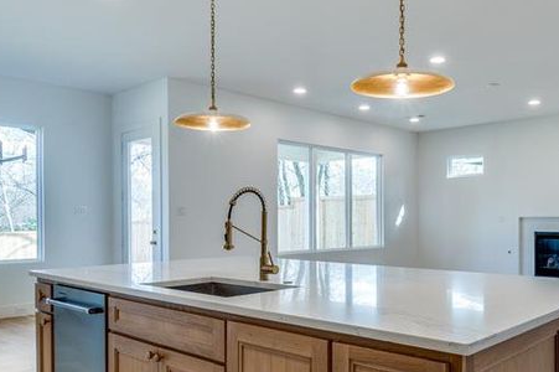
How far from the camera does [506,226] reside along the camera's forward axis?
822cm

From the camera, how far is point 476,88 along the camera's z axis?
6.25 m

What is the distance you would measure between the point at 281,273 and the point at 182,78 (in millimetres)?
4009

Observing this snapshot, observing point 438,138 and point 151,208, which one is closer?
point 151,208

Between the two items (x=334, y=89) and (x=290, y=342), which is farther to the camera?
(x=334, y=89)

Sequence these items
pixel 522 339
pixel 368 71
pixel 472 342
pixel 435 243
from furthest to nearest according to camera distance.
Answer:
1. pixel 435 243
2. pixel 368 71
3. pixel 522 339
4. pixel 472 342

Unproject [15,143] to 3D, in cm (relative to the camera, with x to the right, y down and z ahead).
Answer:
(-306, -47, 650)

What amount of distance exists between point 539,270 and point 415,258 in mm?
2365

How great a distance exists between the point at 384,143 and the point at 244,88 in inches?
131

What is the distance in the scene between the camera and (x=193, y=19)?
4335 millimetres

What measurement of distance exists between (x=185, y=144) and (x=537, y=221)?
5658mm

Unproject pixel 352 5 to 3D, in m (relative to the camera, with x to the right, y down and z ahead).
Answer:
(0.58, -1.36, 3.94)

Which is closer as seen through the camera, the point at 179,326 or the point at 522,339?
the point at 522,339

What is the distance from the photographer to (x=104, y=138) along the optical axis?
7.12 m

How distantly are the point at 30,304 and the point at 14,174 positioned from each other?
157cm

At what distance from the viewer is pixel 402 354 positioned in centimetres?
128

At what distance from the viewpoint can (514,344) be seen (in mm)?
1359

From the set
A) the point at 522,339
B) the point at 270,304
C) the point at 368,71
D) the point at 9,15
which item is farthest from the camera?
the point at 368,71

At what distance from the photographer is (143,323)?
7.26 feet

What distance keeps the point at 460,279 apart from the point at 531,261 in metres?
6.51

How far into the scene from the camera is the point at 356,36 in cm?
460

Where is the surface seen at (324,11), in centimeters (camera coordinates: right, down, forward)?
(38, -135, 408)

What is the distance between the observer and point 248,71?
19.0 ft
